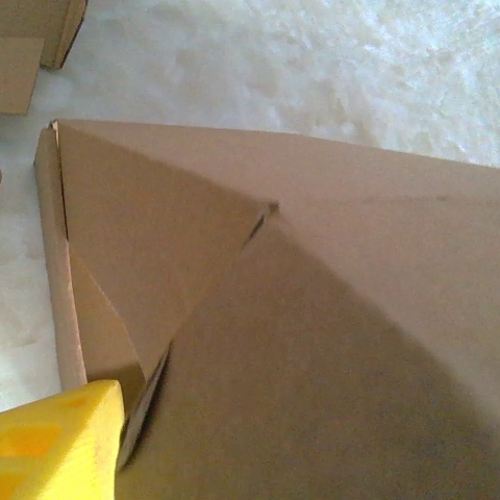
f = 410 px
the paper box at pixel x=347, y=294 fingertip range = 2in
